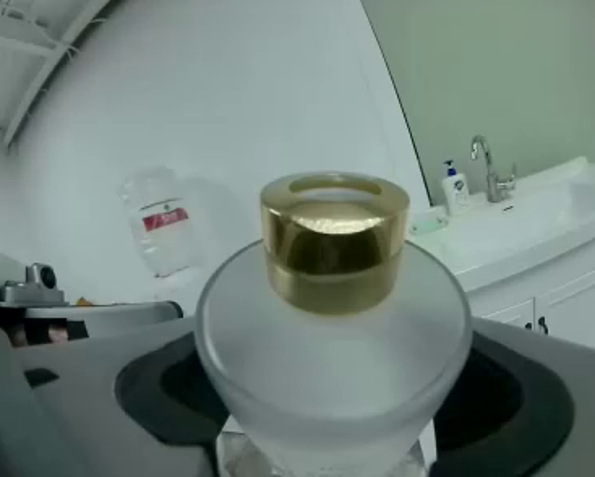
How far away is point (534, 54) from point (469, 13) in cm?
38.7

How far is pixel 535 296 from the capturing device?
16.17 inches

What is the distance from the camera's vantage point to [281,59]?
2.899 ft

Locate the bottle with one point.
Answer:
[334, 339]

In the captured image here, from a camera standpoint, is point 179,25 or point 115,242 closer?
point 179,25

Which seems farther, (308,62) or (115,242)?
(115,242)

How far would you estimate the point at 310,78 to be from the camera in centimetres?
87.1

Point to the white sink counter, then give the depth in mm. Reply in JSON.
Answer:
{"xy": [552, 203], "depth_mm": 609}

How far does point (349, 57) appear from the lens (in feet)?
2.618

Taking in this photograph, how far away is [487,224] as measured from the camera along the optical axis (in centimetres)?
70.1

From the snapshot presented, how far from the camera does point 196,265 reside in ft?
3.814

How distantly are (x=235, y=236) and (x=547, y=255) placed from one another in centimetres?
114.5

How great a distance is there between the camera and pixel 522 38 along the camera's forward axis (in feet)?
2.040

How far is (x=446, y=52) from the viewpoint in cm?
77.1

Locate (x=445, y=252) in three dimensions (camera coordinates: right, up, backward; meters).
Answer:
(0.434, -0.054, -0.655)

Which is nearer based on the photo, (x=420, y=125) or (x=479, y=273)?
(x=479, y=273)

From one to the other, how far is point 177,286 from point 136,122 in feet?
3.162

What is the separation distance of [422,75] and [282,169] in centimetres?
75.7

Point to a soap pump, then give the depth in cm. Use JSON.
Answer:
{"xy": [459, 182], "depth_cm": 73.5}

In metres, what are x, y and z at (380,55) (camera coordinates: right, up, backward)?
(0.312, 0.713, -0.758)
